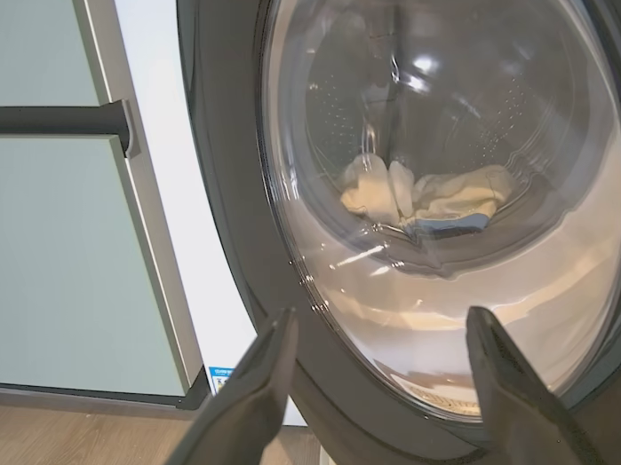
Q1. I want to know how far the spot at (x=93, y=227) is from the camera.
Options: 113.8 cm | 54.0 cm | 25.6 cm
A1. 54.0 cm

Q2. Between the spot at (x=99, y=0) and the spot at (x=189, y=193), what's closest to the camera?
Options: the spot at (x=189, y=193) | the spot at (x=99, y=0)
A2. the spot at (x=99, y=0)

Q3. what is distance of the spot at (x=61, y=232) to the camera
Options: 142.4 cm | 228.7 cm | 55.2 cm | 88.7 cm
A3. 55.2 cm

Q4. If I'm looking through this camera, how far away is the spot at (x=210, y=316)?
Options: 111.1 cm | 30.5 cm | 58.2 cm
A4. 58.2 cm

Q5. Quick one: depth of the spot at (x=216, y=333)?
Options: 59.6 cm | 28.1 cm
A5. 59.6 cm

Q6. Depth of the spot at (x=230, y=303) from the viewer?
Options: 192.9 cm | 85.5 cm | 56.9 cm | 128.4 cm
A6. 56.9 cm

